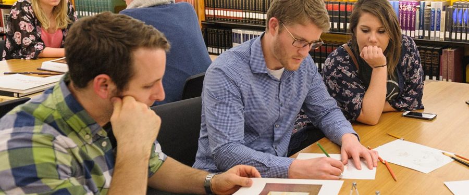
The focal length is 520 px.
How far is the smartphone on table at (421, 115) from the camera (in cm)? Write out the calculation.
Edges: (402, 113), (436, 117)
Actual span across the line of sight ≈ 14.1 cm
Span in the image = sqrt((436 - 402)^2 + (117 - 113)^2) = 34 px
Distance from the camera = focal length * actual span / span in the image = 520 * 14.1 / 34 = 215.6 cm
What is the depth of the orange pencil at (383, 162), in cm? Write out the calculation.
Edges: (368, 146), (397, 180)
Actual span across the line of sight ≈ 14.4 cm
Span in the image = sqrt((397 - 368)^2 + (180 - 146)^2) = 45 px
Distance from the camera = focal length * actual span / span in the image = 520 * 14.4 / 45 = 166.4 cm
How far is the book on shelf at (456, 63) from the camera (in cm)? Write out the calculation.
Edges: (455, 48), (455, 81)
Actual span across the line of sight ≈ 24.5 cm
Span in the image = 81 - 48 = 33 px
Distance from the camera = focal length * actual span / span in the image = 520 * 24.5 / 33 = 386.1 cm
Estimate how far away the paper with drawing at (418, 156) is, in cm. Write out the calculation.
Edges: (378, 146), (444, 164)
Actual span across the line of sight ≈ 23.4 cm
Span in the image = sqrt((444 - 378)^2 + (164 - 146)^2) = 68 px
Distance from the camera = focal length * actual span / span in the image = 520 * 23.4 / 68 = 178.9 cm
